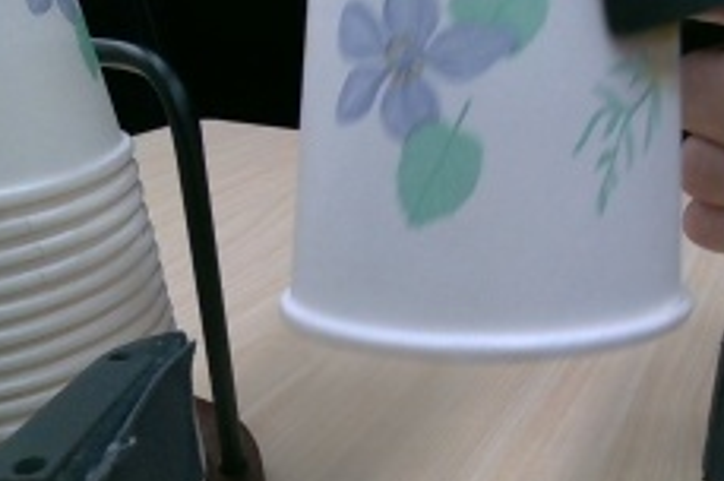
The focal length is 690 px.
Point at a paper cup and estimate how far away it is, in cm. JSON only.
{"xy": [491, 188], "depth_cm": 9.2}
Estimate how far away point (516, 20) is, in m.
0.087
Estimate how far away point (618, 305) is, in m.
0.098
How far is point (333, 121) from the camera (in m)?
0.100
